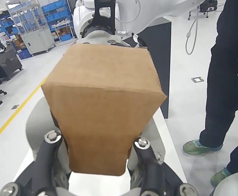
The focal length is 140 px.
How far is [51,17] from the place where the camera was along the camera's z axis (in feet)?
18.33

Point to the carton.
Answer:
[105,104]

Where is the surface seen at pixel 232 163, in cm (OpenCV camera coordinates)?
(69.0, 39.6, 87.4)

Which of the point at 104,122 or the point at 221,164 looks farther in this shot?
the point at 221,164

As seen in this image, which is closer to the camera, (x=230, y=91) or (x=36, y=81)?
(x=230, y=91)

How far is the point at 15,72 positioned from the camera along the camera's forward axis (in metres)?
4.08

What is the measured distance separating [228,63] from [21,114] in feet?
8.23

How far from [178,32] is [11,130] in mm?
4277

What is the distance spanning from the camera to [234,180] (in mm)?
675

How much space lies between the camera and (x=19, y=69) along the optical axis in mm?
4213

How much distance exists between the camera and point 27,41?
198.29 inches

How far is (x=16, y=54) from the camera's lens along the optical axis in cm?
404.1

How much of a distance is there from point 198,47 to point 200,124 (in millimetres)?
2048

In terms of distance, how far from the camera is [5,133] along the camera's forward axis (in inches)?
68.90

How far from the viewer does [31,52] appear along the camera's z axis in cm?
523.5

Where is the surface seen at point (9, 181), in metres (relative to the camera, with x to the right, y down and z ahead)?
(-1.057, 0.808, 1.154)

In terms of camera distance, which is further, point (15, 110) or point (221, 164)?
point (15, 110)

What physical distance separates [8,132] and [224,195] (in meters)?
2.32
